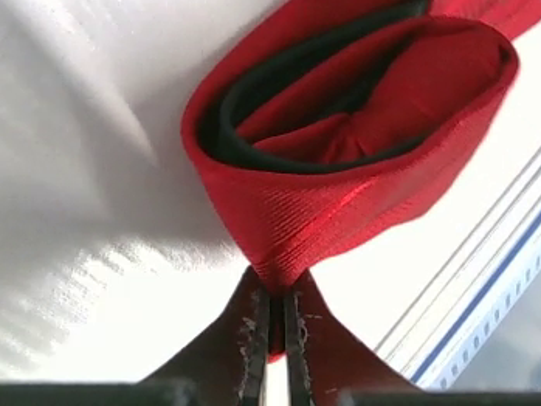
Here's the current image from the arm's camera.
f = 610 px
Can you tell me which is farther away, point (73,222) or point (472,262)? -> point (472,262)
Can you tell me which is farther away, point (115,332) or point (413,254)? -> point (413,254)
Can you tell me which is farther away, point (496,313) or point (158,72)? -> point (496,313)
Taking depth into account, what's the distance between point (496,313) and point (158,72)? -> approx. 12.9 inches
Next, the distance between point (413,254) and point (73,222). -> approx. 6.5 inches
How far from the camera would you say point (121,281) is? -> approx. 5.6 inches
